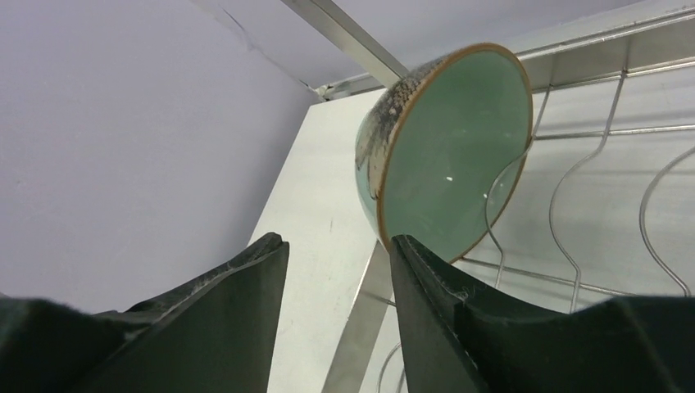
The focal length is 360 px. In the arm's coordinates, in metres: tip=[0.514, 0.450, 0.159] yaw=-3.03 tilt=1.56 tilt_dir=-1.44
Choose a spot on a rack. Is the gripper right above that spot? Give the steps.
Rack: at (642, 52)
Spot straight below the gripper: (499, 322)
Gap right in the picture ≈ 0.132 m
Gap up in the picture ≈ 0.090 m
Picture right, in the arm's axes = (cos(yaw), sin(yaw)) = (cos(-3.03), sin(-3.03)) = (-0.994, -0.111)
Picture up, in the arm's axes = (-sin(yaw), cos(yaw)) = (0.111, -0.994)
Move = gap right * picture right + gap up * picture up = 0.132 * (-0.994, -0.111) + 0.090 * (0.111, -0.994) = (-0.121, -0.104) m
New position = tip + move = (0.514, 0.450) + (-0.121, -0.104) = (0.393, 0.346) m
Length of the move = sqrt((-0.121)^2 + (-0.104)^2) = 0.160 m
Lined up (within 0.02 m)? 0.160 >= 0.02, so no
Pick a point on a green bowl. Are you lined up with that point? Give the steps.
Green bowl: at (445, 128)
Spot straight below the gripper: (499, 322)
Gap right in the picture ≈ 0.035 m (measured in the arm's xy plane; from this camera angle, the point appears left of the landing spot)
Gap up in the picture ≈ 0.082 m
Picture right, in the arm's axes = (cos(yaw), sin(yaw)) = (cos(-3.03), sin(-3.03)) = (-0.994, -0.111)
Picture up, in the arm's axes = (-sin(yaw), cos(yaw)) = (0.111, -0.994)
Move = gap right * picture right + gap up * picture up = 0.035 * (-0.994, -0.111) + 0.082 * (0.111, -0.994) = (-0.026, -0.085) m
New position = tip + move = (0.514, 0.450) + (-0.026, -0.085) = (0.488, 0.365) m
Length of the move = sqrt((-0.026)^2 + (-0.085)^2) = 0.089 m
Lined up (within 0.02 m)? 0.089 >= 0.02, so no
